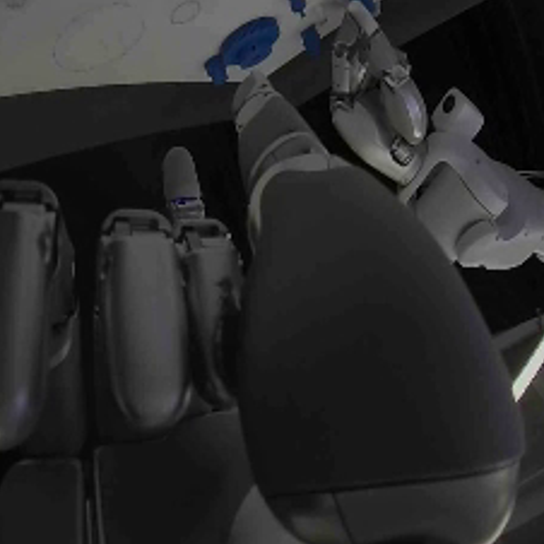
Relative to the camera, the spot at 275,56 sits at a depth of 14.4 in.
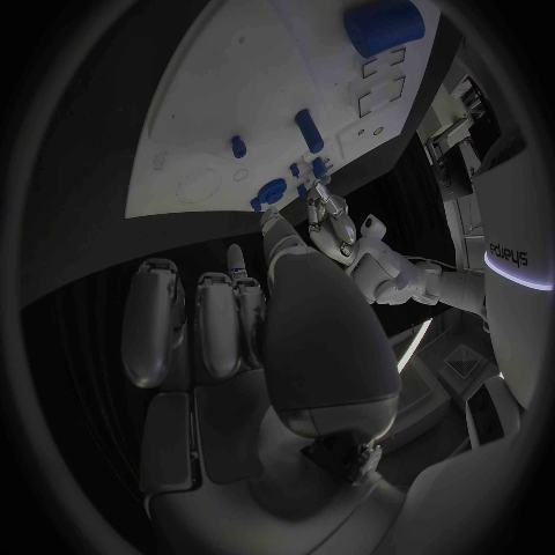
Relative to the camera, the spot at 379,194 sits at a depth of 43.2 in.
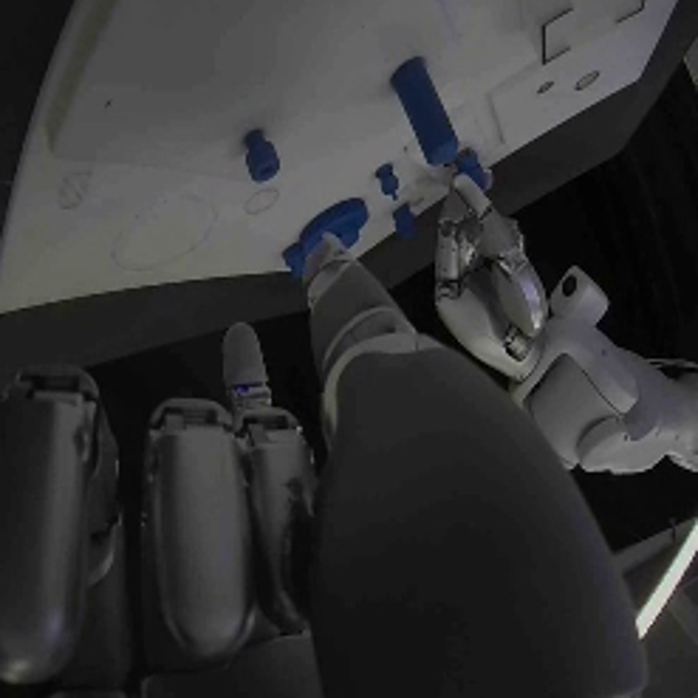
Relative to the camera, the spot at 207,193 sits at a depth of 7.5 in.
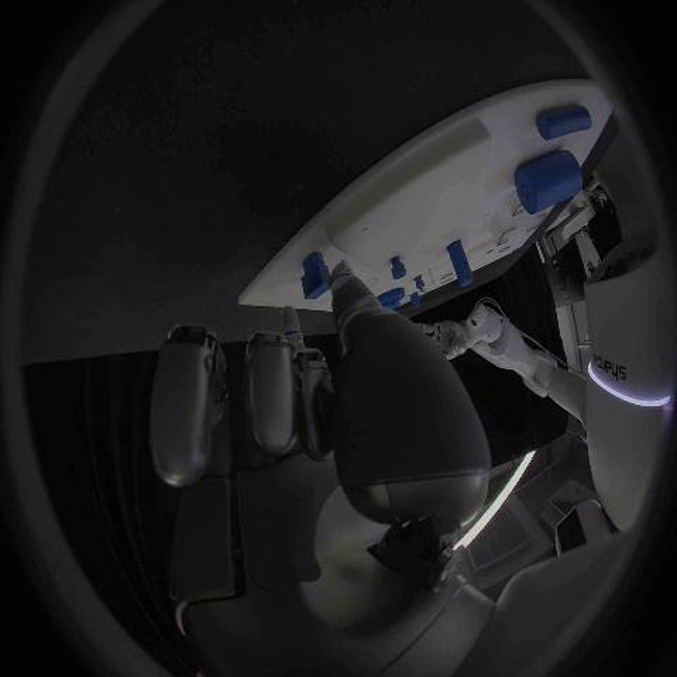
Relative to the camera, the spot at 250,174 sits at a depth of 3.0 in.
